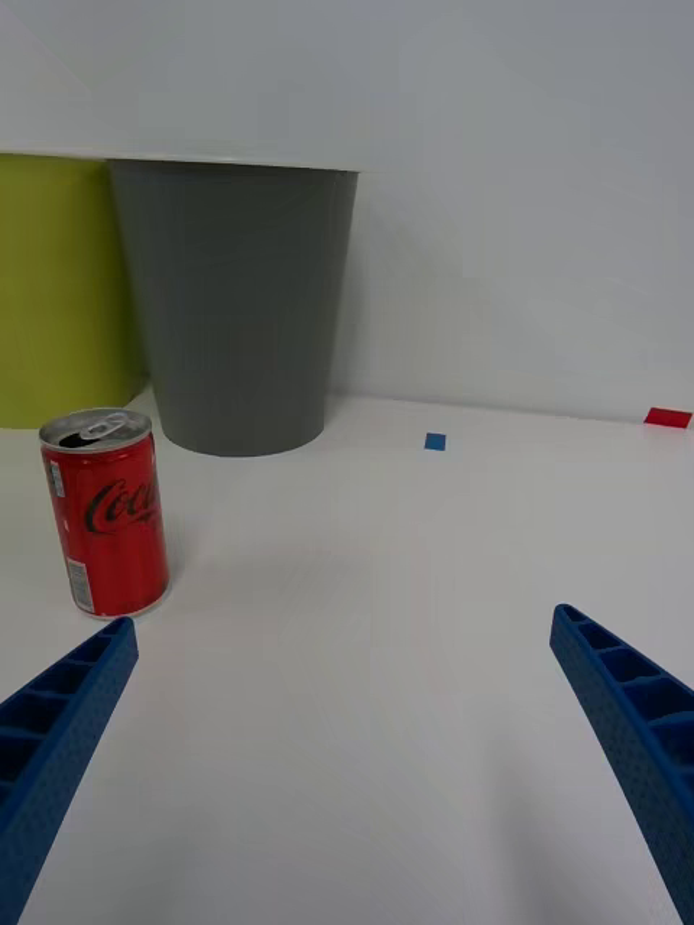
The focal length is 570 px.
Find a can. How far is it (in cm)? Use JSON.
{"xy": [104, 510], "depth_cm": 27.3}
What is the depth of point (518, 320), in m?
0.587
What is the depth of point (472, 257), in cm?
56.4
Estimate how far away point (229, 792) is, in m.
0.224
